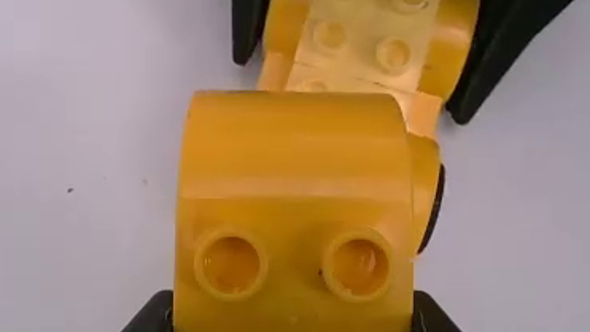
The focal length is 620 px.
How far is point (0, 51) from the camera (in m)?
0.20
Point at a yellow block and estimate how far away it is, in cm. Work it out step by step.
Location: (298, 239)
Opposite edges: (176, 281), (411, 291)
Size in the image = √((411 - 176)² + (291 - 281)²) = 235 px
Real size ≈ 3.2 cm
Distance from the camera = focal length · real size / size in the image = 620 · 3.2 / 235 = 8.4 cm
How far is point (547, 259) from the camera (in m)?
0.18
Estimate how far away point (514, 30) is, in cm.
15.8
